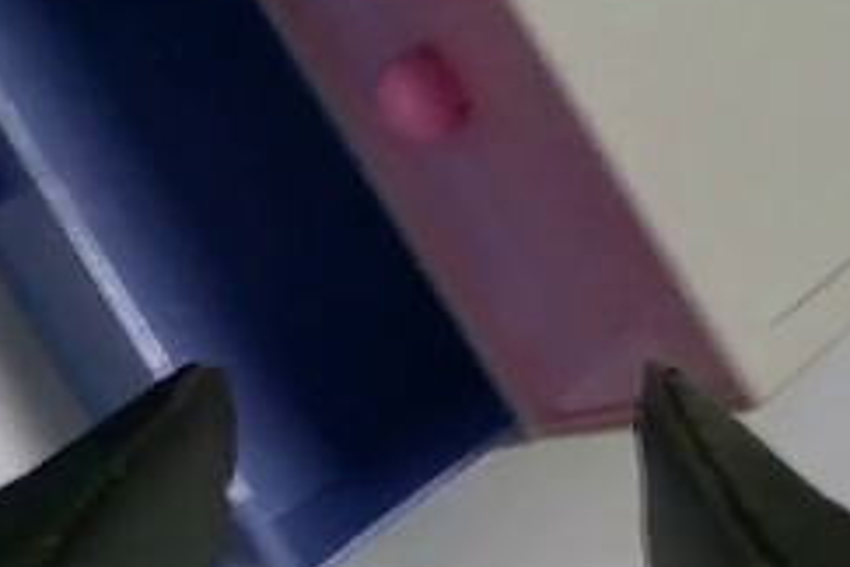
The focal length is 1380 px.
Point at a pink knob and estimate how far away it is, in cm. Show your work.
Pixel: (425, 103)
Edges: (388, 66), (452, 130)
Span in pixels = √((452 − 388)² + (130 − 66)²) = 91 px
Actual span ≈ 1.7 cm
Distance = focal length × actual span ÷ span in pixels = 1380 × 1.7 ÷ 91 = 25.8 cm
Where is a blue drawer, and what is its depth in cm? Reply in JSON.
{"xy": [106, 103], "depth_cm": 35.4}
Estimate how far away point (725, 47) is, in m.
0.25
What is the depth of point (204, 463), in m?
0.13
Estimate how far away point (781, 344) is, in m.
0.24
